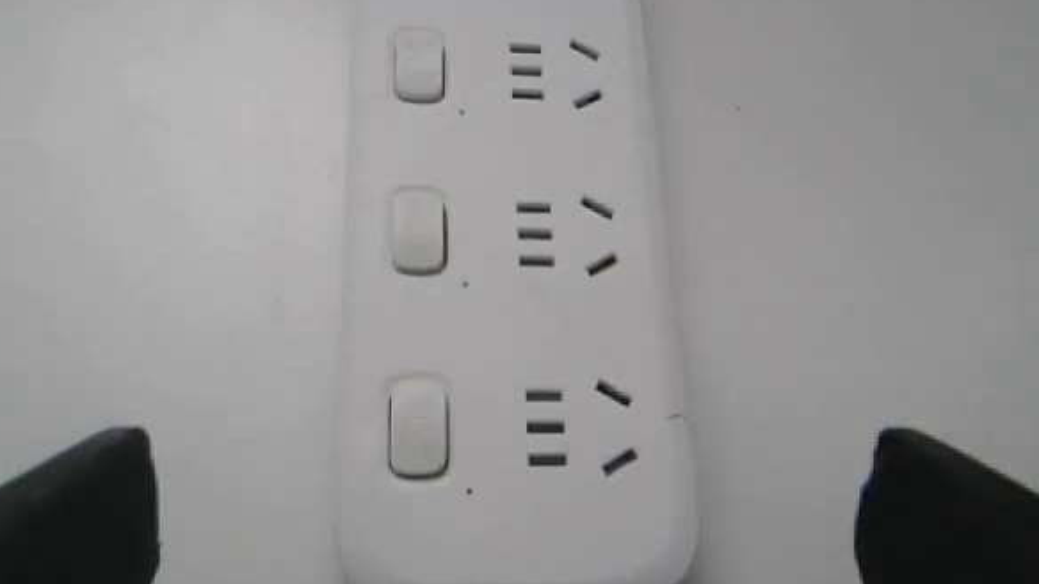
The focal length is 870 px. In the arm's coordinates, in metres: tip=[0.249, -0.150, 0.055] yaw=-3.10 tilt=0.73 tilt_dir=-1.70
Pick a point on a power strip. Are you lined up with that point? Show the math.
Power strip: at (518, 472)
Where the gripper would land if lowered vertically: (481, 550)
Gap right in the picture ≈ 0.007 m
Gap up in the picture ≈ 0.015 m
Picture right, in the arm's axes = (cos(yaw), sin(yaw)) = (cos(-3.10), sin(-3.10)) = (-0.999, -0.042)
Picture up, in the arm's axes = (-sin(yaw), cos(yaw)) = (0.042, -0.999)
Move = gap right × picture right + gap up × picture up = 0.007 × (-0.999, -0.042) + 0.015 × (0.042, -0.999) = (-0.006, -0.015) m
New position = tip + move = (0.249, -0.150) + (-0.006, -0.015) = (0.243, -0.165) m
Distance to move = √((-0.006)² + (-0.015)²) = 0.016 m
Lined up (within 0.02 m)? 0.016 < 0.02, so yes
